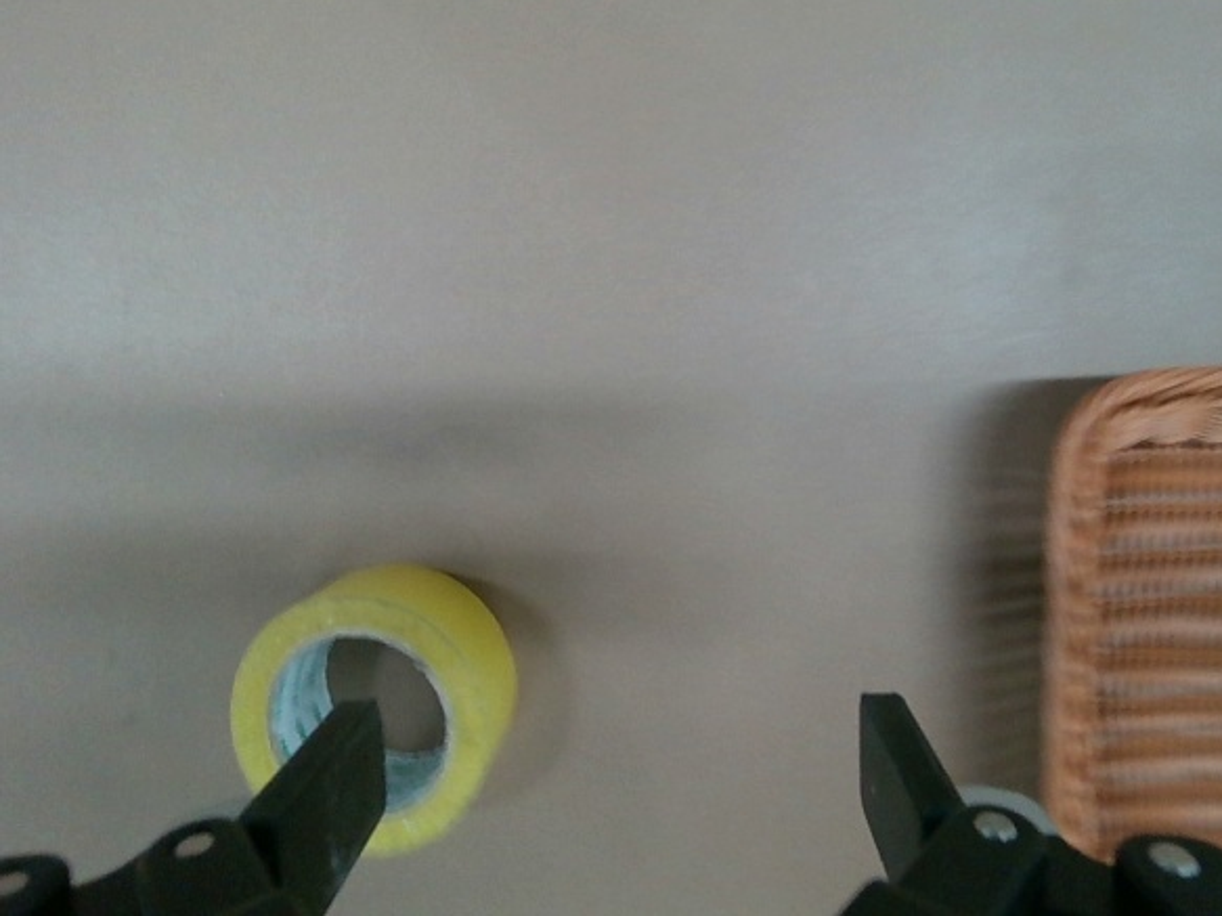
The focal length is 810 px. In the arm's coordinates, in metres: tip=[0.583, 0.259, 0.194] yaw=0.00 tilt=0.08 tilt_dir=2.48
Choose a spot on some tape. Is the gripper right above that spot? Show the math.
Tape: at (403, 606)
Going straight down, the gripper lands at: (673, 529)
Gap right in the picture ≈ -0.092 m
Gap up in the picture ≈ -0.015 m
Picture right, in the arm's axes = (cos(yaw), sin(yaw)) = (cos(0.00), sin(0.00)) = (1.000, 0.000)
Picture up, in the arm's axes = (-sin(yaw), cos(yaw)) = (0.000, 1.000)
Move = gap right × picture right + gap up × picture up = -0.092 × (1.000, 0.000) + (-0.015) × (0.000, 1.000) = (-0.092, -0.015) m
Target = tip + move = (0.583, 0.259) + (-0.092, -0.015) = (0.491, 0.244) m
Length of the move = √((-0.092)² + (-0.015)²) = 0.093 m
Lined up (within 0.02 m)? 0.093 ≥ 0.02, so no
